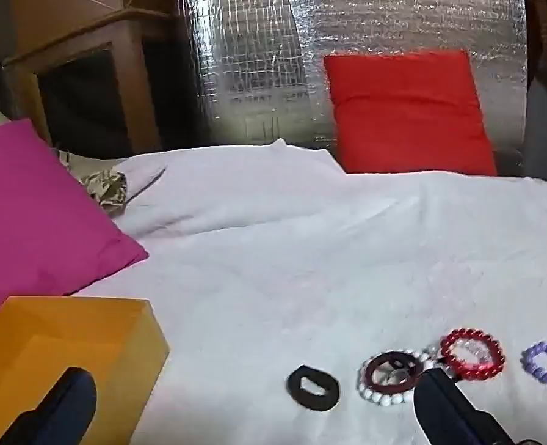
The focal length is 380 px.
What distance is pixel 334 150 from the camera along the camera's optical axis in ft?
3.61

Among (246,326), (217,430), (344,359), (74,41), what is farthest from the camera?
(74,41)

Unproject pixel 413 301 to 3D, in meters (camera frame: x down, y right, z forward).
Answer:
(0.080, 0.150, 0.374)

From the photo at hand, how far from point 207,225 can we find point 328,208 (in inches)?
8.03

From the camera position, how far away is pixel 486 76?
35.50 inches

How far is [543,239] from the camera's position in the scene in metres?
0.45

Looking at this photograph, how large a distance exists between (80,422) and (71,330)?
322 millimetres

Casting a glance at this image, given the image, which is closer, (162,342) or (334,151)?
(162,342)

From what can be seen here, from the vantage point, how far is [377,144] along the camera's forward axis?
847 mm

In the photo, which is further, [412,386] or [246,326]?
[246,326]

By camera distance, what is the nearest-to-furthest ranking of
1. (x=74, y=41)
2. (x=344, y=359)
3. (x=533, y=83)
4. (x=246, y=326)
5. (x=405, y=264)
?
(x=344, y=359), (x=246, y=326), (x=405, y=264), (x=74, y=41), (x=533, y=83)

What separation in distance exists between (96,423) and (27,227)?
0.35 m

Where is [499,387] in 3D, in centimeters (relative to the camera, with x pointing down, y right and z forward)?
(13.1, 19.2, 25.1)

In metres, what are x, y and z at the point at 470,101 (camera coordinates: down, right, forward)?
(-0.329, 0.518, 0.859)

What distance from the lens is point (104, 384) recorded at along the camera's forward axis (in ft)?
0.76

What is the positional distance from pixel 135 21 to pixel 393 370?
948 millimetres

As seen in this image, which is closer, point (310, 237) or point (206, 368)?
point (206, 368)

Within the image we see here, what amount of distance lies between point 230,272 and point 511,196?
0.53 meters

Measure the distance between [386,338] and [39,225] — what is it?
46.9cm

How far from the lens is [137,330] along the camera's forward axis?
28.4 centimetres

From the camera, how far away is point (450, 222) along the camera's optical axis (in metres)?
0.53

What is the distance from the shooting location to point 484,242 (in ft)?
1.51

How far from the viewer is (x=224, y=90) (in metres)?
1.07
